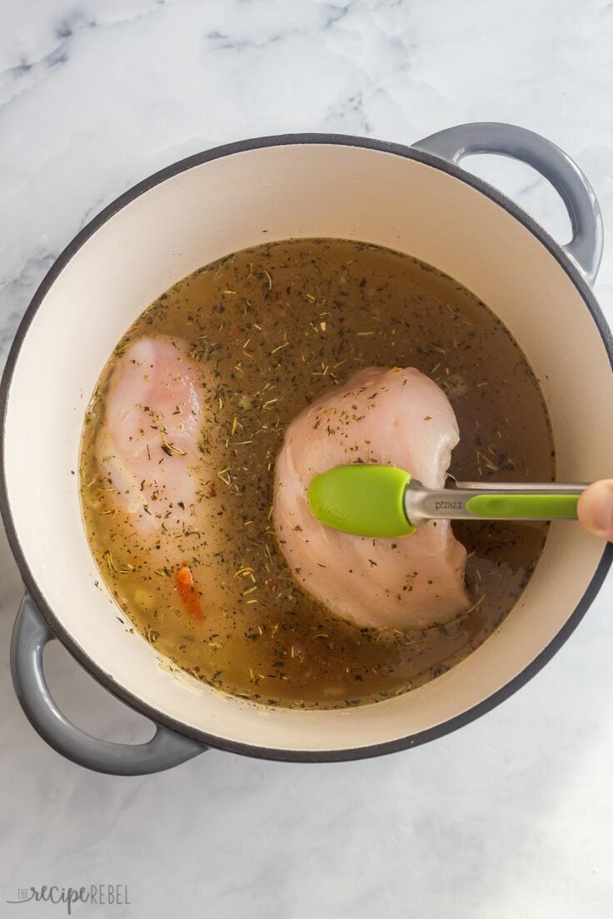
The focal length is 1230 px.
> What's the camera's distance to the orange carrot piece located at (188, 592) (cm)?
60.2 centimetres
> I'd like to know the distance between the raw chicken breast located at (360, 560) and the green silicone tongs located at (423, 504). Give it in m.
0.057 metres
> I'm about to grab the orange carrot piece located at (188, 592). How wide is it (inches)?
0.4 inches
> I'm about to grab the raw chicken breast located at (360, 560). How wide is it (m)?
0.080 metres
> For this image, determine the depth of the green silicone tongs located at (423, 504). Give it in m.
0.536 metres
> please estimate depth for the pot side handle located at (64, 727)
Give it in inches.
20.3 inches
